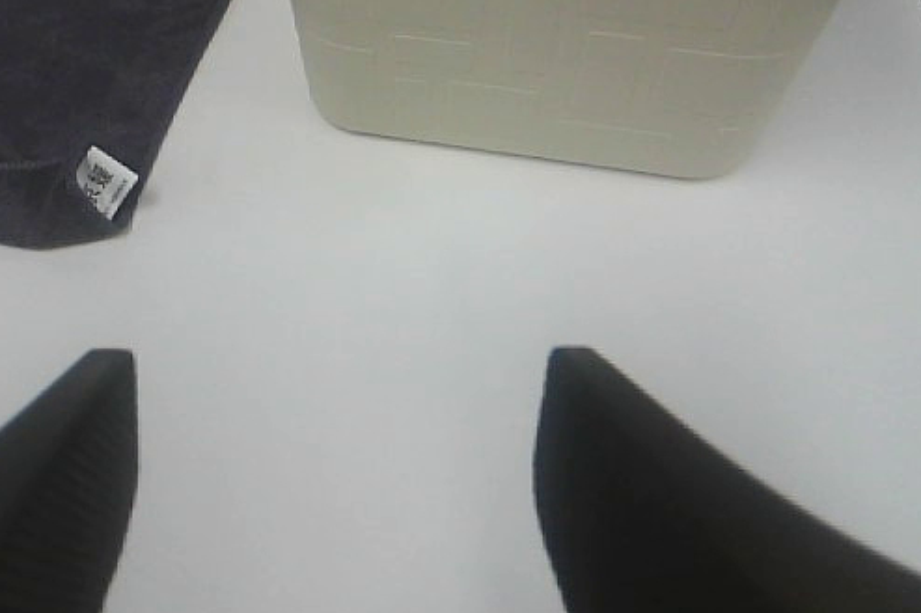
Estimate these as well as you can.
Test item: indicate whether the small white tag @ x=105, y=181 is located left or right of the gripper.
left
What depth would a depth sensor at the camera report for the small white tag @ x=105, y=181, in millimetres? Digits only.
432
